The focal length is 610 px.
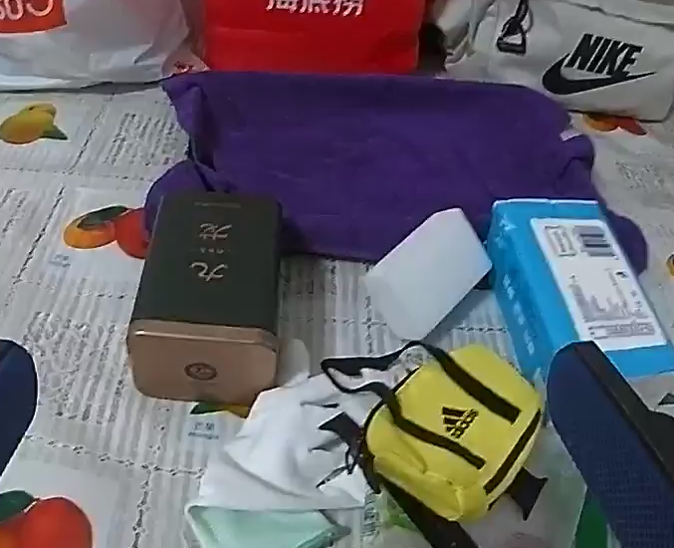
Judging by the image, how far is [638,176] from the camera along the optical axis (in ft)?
1.88

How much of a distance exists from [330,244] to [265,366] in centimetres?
12.6

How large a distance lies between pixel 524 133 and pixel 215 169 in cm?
29.9

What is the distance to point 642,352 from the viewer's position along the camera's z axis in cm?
33.9

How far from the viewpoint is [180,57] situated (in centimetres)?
59.7

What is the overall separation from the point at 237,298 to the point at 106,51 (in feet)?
1.10

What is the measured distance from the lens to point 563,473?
0.34m

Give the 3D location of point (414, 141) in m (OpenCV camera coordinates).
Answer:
(0.073, -0.121, 0.555)

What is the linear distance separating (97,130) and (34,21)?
4.68 inches

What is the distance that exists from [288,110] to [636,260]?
1.121 feet

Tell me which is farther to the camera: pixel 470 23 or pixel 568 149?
pixel 470 23

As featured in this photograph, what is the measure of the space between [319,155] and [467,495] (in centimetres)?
34.1

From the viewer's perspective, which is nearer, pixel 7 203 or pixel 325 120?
pixel 7 203

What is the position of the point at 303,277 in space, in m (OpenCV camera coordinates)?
(-0.024, 0.003, 0.436)

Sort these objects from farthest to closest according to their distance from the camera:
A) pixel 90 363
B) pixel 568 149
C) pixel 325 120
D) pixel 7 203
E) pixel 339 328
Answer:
pixel 325 120
pixel 568 149
pixel 7 203
pixel 339 328
pixel 90 363

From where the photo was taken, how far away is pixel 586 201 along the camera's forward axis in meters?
0.44

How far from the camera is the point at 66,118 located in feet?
1.73

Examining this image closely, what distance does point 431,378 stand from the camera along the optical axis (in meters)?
0.32

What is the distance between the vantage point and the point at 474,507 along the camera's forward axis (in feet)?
0.86

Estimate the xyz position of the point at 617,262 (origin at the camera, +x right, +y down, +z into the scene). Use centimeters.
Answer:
(19.2, -0.2, 39.0)

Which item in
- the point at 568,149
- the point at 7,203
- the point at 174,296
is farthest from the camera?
the point at 568,149

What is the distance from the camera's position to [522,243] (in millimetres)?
395

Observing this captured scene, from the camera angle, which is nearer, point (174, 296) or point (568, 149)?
point (174, 296)
